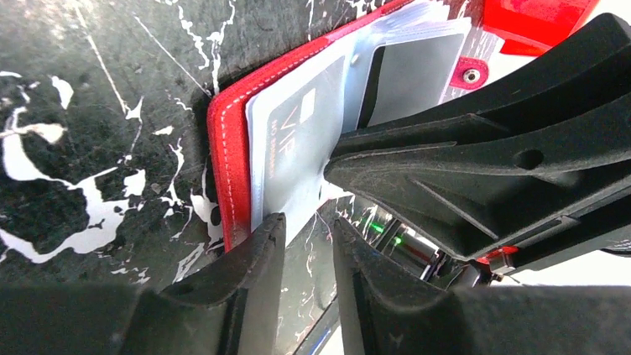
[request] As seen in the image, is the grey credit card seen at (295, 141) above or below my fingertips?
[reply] Above.
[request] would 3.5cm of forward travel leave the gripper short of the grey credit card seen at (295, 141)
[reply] No.
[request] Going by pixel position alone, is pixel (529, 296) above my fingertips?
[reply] No.
